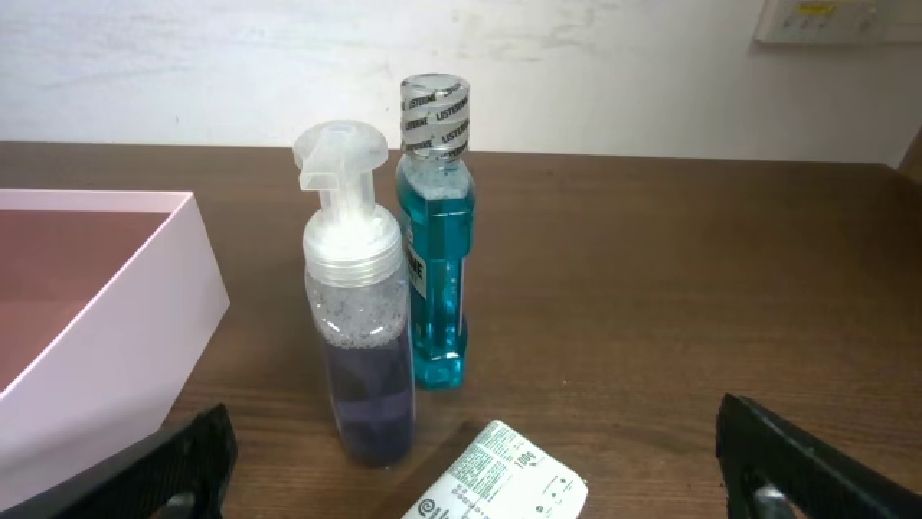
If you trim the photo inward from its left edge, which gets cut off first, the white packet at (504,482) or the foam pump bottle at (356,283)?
the foam pump bottle
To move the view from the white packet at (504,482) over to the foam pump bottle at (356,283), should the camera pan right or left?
left
